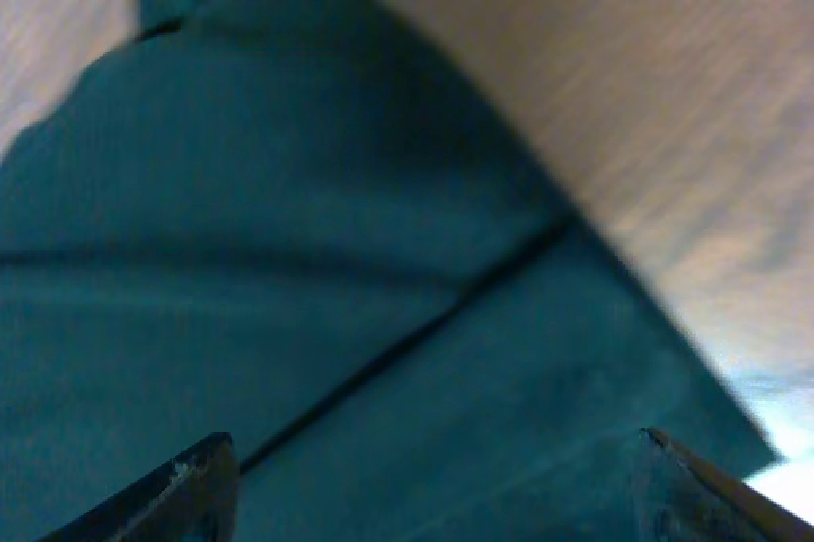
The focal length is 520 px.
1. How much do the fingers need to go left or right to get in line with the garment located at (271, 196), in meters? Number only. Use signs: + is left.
+0.063
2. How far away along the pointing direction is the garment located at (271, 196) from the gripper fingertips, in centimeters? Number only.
12.4
